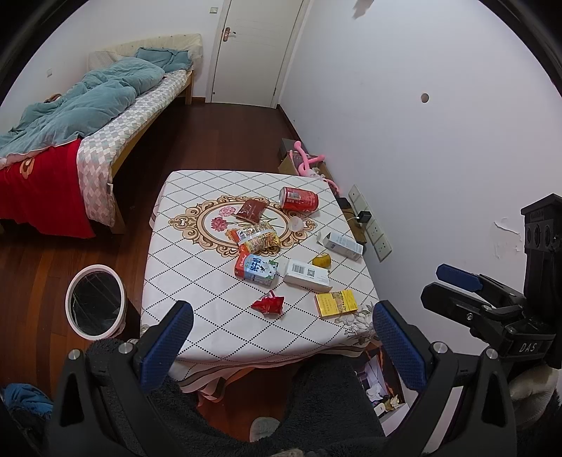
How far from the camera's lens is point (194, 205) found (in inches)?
22.17

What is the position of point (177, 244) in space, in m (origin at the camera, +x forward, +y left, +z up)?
(0.473, 0.252, -0.014)

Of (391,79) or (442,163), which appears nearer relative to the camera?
(442,163)

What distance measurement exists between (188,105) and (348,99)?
1.971 meters

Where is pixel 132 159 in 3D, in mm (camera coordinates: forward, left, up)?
(1247, 1128, 594)

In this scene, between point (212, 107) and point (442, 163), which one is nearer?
point (442, 163)

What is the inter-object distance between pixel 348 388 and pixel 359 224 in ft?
2.736

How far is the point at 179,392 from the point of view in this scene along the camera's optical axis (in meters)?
0.285

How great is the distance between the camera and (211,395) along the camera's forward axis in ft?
1.685

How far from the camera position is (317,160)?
4.489ft

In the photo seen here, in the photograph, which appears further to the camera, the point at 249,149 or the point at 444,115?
the point at 249,149

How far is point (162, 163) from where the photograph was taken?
1.288 meters

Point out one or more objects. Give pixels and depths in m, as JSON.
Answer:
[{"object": "snack bag", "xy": [256, 239], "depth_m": 0.507}, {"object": "dark red sachet", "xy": [250, 210], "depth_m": 0.583}, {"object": "barcode", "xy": [298, 269], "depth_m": 0.478}, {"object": "flat yellow pack", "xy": [336, 304], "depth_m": 0.473}, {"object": "table", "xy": [183, 266], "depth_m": 0.444}, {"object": "crumpled red wrapper", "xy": [267, 304], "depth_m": 0.415}]

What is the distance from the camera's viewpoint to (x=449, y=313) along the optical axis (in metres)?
0.100

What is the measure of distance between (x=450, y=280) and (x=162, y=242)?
21.85 inches

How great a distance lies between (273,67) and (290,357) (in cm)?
282.6

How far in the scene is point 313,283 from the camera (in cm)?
47.2

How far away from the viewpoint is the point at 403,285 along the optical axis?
793mm
